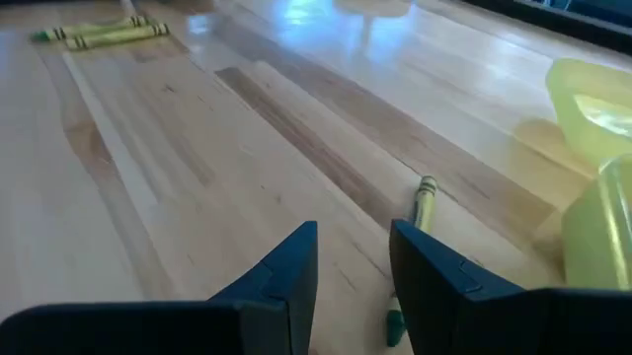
1. How far is point (44,237) from where the picture was taken? Reply in plain English.
Close to 13.2 cm.
2. how far is point (338,128) from point (170,77) in real life
Reply in plain English.
Roughly 13.2 cm in a straight line.
3. Quick check: how far is point (44,237) from point (593,104)? Reply in plain English.
Roughly 33.2 cm in a straight line.
4. How far from the camera would you say point (487,309) is? Reply in plain English.
Its depth is about 5.1 cm.
5. How far away does point (386,177) sit from the point where this was shot? Reply in plain English.
Roughly 17.4 cm.
6. Tell me the distance from the viewpoint to point (170,77). Reply in plain English.
I'd say 23.3 cm.
7. Figure out the depth difference between point (593,104) and the closer point (601,271)
Reply in plain English.
It's 11.2 cm farther away.
8. How far does point (338,128) lie from the point of view of this shot? Reply in plain English.
About 20.3 cm from the camera.
